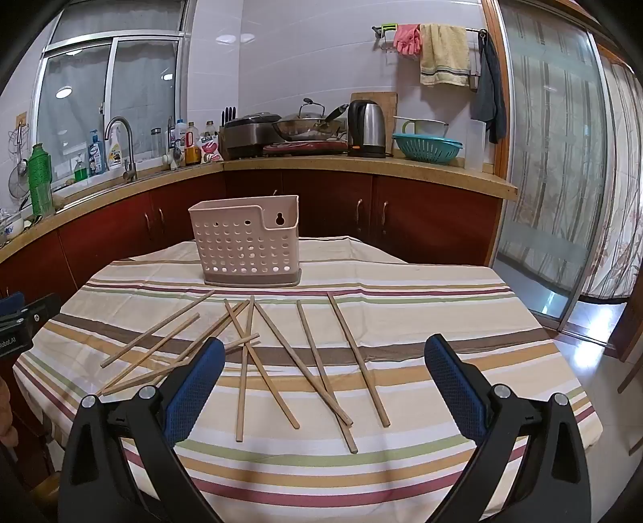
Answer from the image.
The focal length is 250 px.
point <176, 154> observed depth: 1126 millimeters
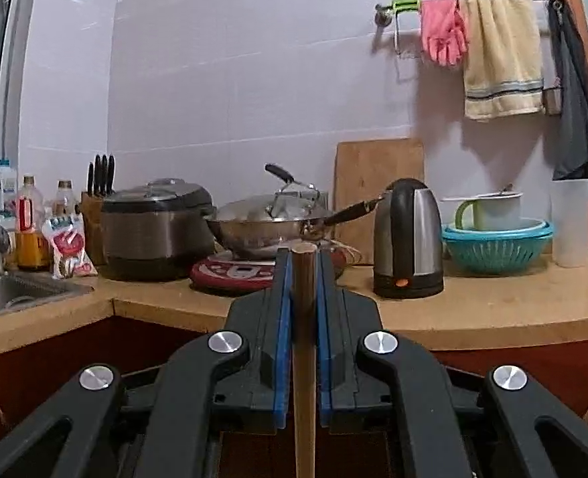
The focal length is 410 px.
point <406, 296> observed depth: 788 millimeters
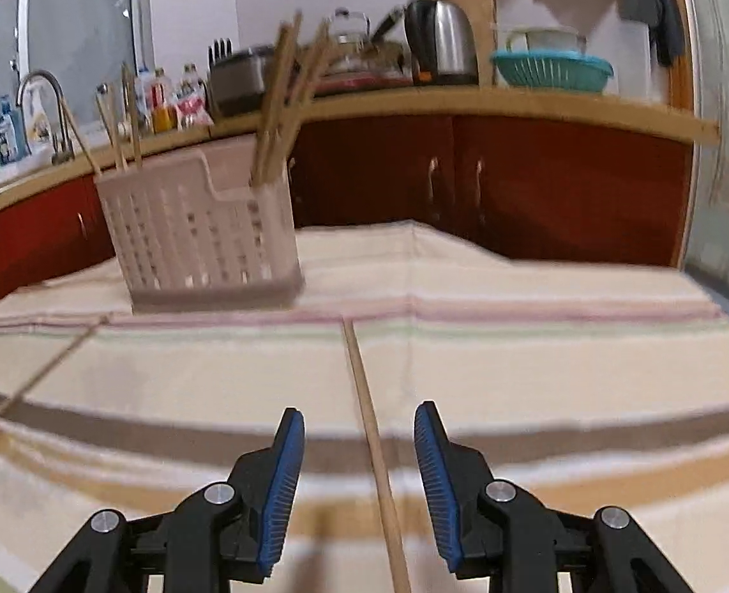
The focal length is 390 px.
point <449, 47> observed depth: 675 millimeters
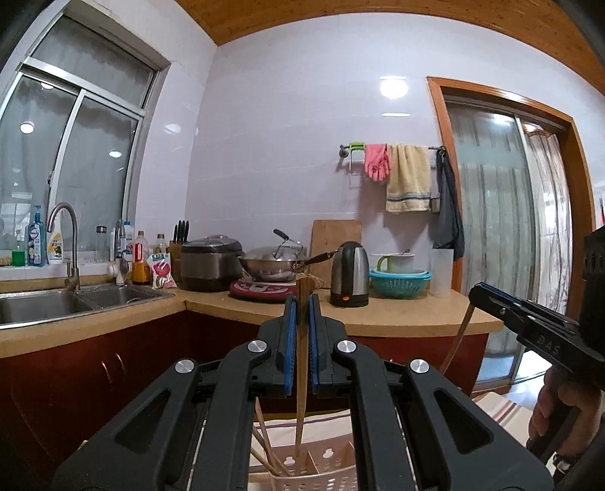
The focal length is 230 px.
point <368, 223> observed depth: 1185 millimeters
